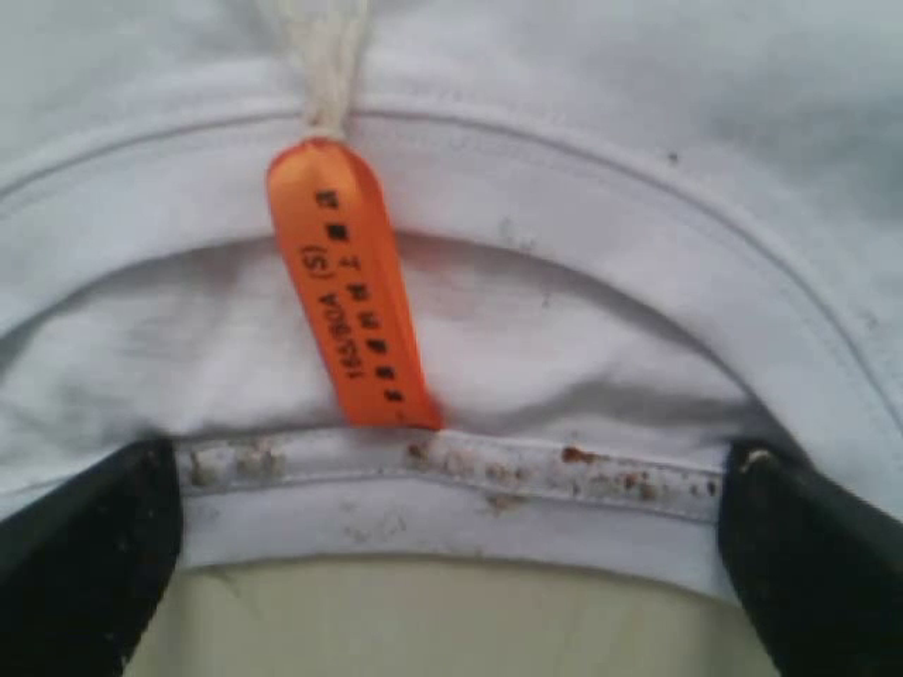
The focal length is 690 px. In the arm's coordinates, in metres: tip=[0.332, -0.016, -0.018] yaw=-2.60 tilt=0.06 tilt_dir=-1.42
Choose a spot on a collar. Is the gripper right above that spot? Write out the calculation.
Collar: at (593, 198)
Spot straight below the gripper: (458, 492)
Gap right in the image ≈ 0.019 m
Gap up in the image ≈ 0.051 m
Image right, in the arm's axes = (cos(yaw), sin(yaw)) = (cos(-2.60), sin(-2.60)) = (-0.857, -0.516)
Image up, in the arm's axes = (-sin(yaw), cos(yaw)) = (0.516, -0.857)
Move = gap right * image right + gap up * image up = 0.019 * (-0.857, -0.516) + 0.051 * (0.516, -0.857) = (0.010, -0.054) m
Goal = tip + move = (0.332, -0.016) + (0.010, -0.054) = (0.342, -0.070) m
Distance to move = sqrt(0.010^2 + (-0.054)^2) = 0.055 m
Lined up (within 0.02 m)? 0.055 >= 0.02, so no
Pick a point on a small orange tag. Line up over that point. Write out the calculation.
Small orange tag: at (354, 296)
Spot straight below the gripper: (458, 492)
Gap right in the image ≈ -0.014 m
Gap up in the image ≈ 0.040 m
Image right, in the arm's axes = (cos(yaw), sin(yaw)) = (cos(-2.60), sin(-2.60)) = (-0.857, -0.516)
Image up, in the arm's axes = (-sin(yaw), cos(yaw)) = (0.516, -0.857)
Move = gap right * image right + gap up * image up = -0.014 * (-0.857, -0.516) + 0.040 * (0.516, -0.857) = (0.033, -0.027) m
Goal = tip + move = (0.332, -0.016) + (0.033, -0.027) = (0.365, -0.043) m
Distance to move = sqrt(0.033^2 + (-0.027)^2) = 0.043 m
Lined up before moving (within 0.02 m)? 0.043 >= 0.02, so no
